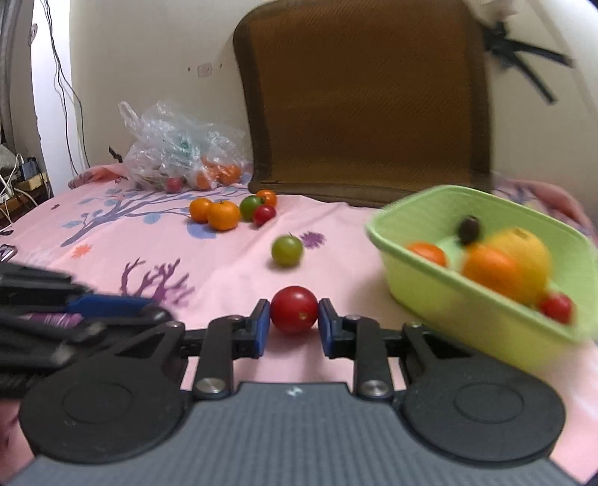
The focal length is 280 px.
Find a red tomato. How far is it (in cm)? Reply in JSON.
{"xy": [293, 306], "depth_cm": 13.2}
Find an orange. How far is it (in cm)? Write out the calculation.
Location: (223, 215)
Endpoints: (207, 215), (240, 215)
Apparent size = 240 − 207 = 33 px
Actual size ≈ 3.7 cm
Depth = focal length × actual size / apparent size = 280 × 3.7 / 33 = 31.4 cm
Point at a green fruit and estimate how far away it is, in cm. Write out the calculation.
Location: (287, 248)
Endpoints: (271, 250), (303, 250)
Apparent size = 303 − 271 = 32 px
Actual size ≈ 2.6 cm
Depth = focal length × actual size / apparent size = 280 × 2.6 / 32 = 22.8 cm
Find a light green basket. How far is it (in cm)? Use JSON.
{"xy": [509, 331], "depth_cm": 10.4}
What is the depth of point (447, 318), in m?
0.143
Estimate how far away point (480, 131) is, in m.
0.306
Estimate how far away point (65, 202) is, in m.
0.480
